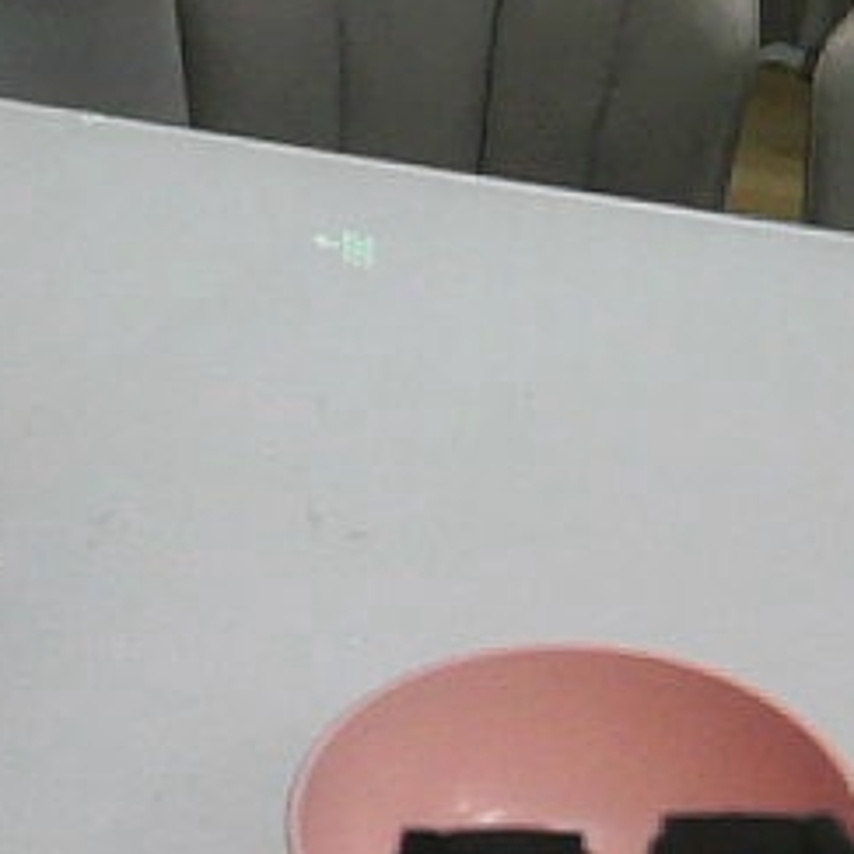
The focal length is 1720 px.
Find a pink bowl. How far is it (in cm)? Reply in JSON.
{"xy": [579, 740], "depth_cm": 46.2}
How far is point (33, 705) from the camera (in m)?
0.519
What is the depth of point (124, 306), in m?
0.788
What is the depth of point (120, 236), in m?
0.867
